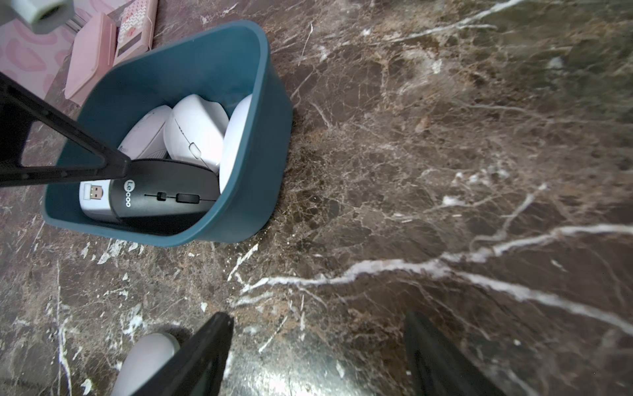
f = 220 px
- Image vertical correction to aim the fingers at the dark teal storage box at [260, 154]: Up
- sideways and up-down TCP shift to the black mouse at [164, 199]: Left by 0.12 m and up by 0.01 m
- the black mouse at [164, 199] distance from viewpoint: 0.18 m
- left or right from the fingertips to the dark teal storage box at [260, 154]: Left
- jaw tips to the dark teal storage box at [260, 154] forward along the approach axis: 0.08 m
